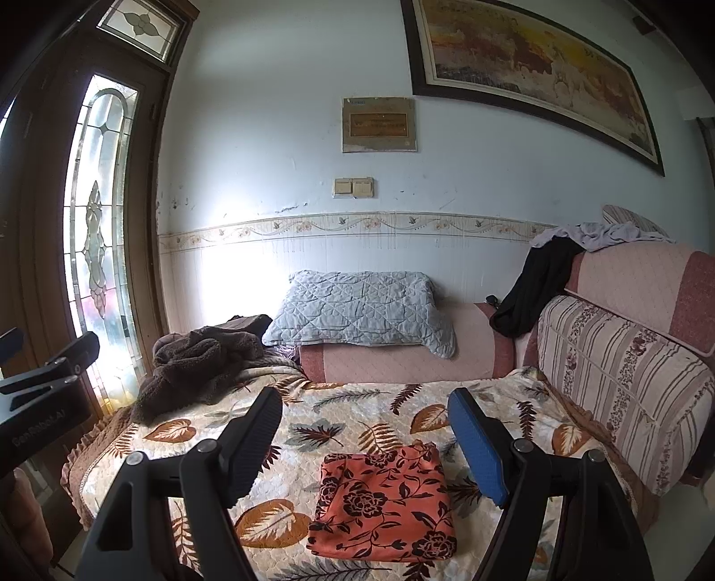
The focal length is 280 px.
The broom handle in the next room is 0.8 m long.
Input: Work out which of the surface at 155,191 and the brown fleece garment at 196,362 is closer to the camera.
Output: brown fleece garment at 196,362
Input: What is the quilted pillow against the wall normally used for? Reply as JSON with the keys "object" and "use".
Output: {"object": "pillow", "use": "resting the head on"}
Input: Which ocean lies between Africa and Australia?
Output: The Indian Ocean lies between Africa and Australia.
Input: Camera-to-surface at 415,252 range? [centimeters] No need to be exact. Leave out the unit.
Output: 117
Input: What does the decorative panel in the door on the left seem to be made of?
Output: It seems to be made of patterned glass.
Input: What's the camera's distance to the surface at 228,433? [centimeters] No need to be exact. Leave out the unit.
Output: 9
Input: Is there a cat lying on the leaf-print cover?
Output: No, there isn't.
Input: Looking at this photo, is the grey quilted pillow at 362,308 farther from the camera than the leaf-print sofa cover at 348,415? (yes/no)
Output: Yes
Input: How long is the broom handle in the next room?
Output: It is 0.8 m long.
